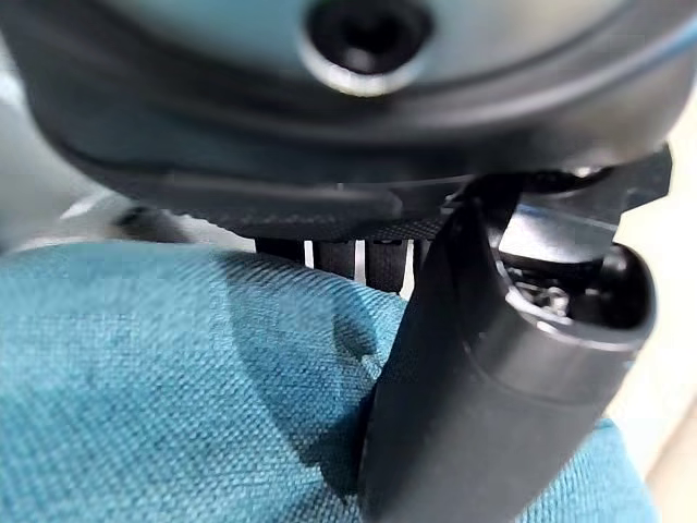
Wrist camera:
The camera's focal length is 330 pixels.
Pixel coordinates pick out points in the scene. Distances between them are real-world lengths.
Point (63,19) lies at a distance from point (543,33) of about 65 mm.
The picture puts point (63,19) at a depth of 44 mm.
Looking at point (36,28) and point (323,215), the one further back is point (323,215).
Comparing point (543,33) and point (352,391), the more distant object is point (352,391).
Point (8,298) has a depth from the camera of 87 mm.
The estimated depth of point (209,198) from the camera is 69 mm.
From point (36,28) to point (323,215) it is 53 mm.
